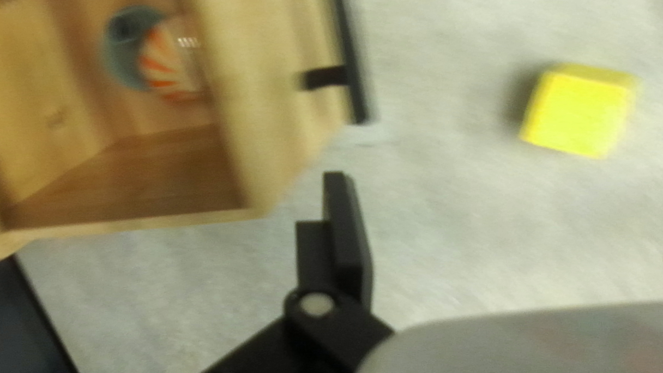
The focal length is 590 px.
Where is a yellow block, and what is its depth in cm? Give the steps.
Location: (580, 110)
Edges: (568, 152), (588, 66)
Size in the image = sqrt((588 - 568)**2 + (152 - 66)**2) = 88 px
Real size ~ 4.6 cm
Depth = focal length * real size / size in the image = 590 * 4.6 / 88 = 30.8 cm
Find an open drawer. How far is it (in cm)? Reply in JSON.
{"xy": [248, 46], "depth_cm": 23.5}
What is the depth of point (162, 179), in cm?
32.4
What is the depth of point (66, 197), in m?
0.329
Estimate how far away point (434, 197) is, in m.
0.383
